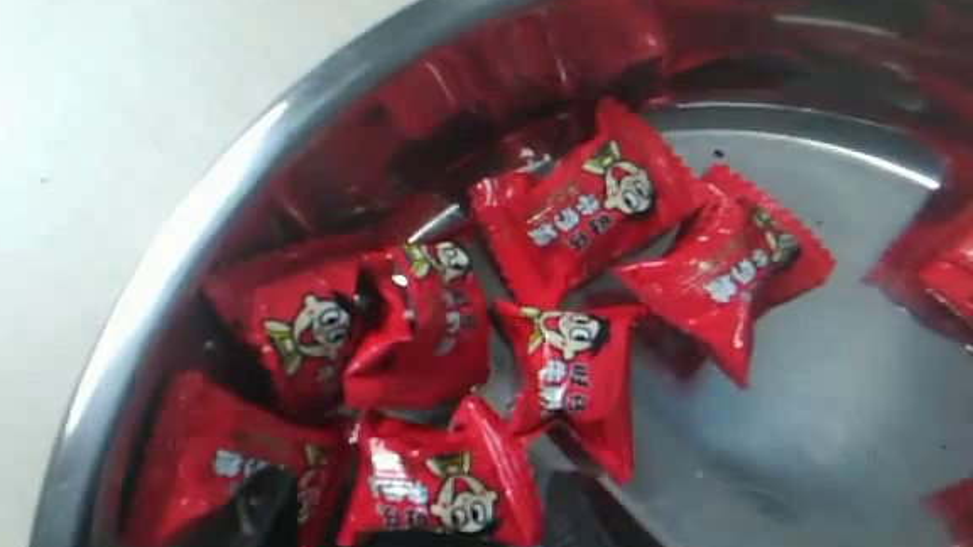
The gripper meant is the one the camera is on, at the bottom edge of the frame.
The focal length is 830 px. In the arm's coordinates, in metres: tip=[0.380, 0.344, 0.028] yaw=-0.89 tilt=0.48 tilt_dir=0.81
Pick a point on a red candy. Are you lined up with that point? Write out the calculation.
Red candy: at (460, 478)
Where the gripper would land: (433, 508)
Error right in the image ≈ 0.004 m
Error up in the image ≈ 0.005 m
Image right, in the arm's axes = (cos(yaw), sin(yaw)) = (cos(-0.89), sin(-0.89)) = (0.629, -0.777)
Image up, in the arm's axes = (-sin(yaw), cos(yaw)) = (0.777, 0.629)
Move = error right × image right + error up × image up = 0.004 × (0.629, -0.777) + 0.005 × (0.777, 0.629) = (0.006, 0.000) m
Goal = tip + move = (0.380, 0.344) + (0.006, 0.000) = (0.386, 0.344) m
Distance to move = √(0.006² + 0.000²) = 0.006 m
Lined up (within 0.02 m)? 0.006 < 0.02, so yes
